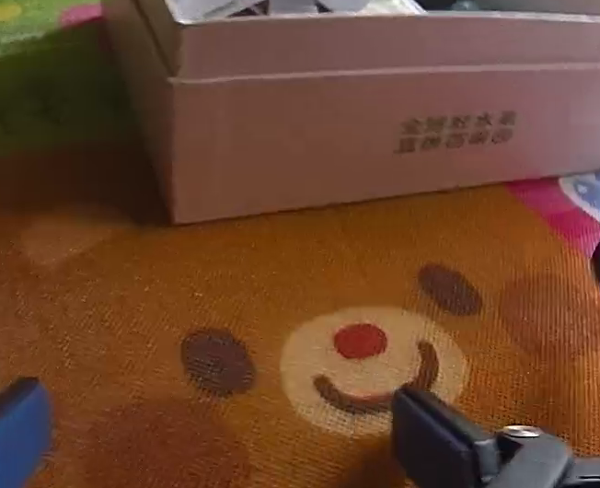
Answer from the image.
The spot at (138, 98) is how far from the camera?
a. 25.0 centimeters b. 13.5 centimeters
a.
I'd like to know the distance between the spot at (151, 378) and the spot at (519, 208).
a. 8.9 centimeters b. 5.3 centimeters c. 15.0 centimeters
c.
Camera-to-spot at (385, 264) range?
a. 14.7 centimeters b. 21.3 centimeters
b.
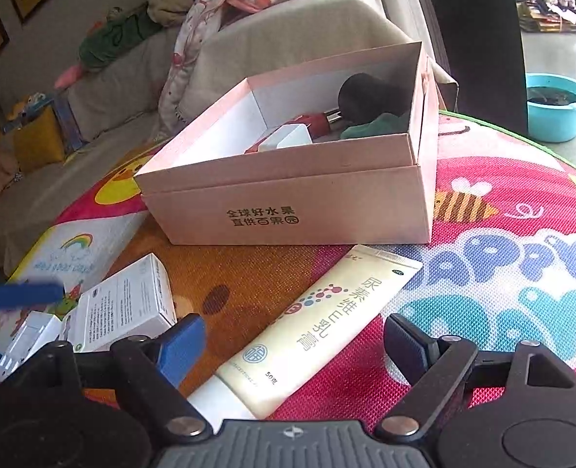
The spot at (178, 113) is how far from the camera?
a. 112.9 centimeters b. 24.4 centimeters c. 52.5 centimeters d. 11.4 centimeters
c.
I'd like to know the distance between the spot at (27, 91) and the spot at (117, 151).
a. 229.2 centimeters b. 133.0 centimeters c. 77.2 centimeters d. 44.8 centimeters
b.
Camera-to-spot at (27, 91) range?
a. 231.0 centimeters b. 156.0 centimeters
b.
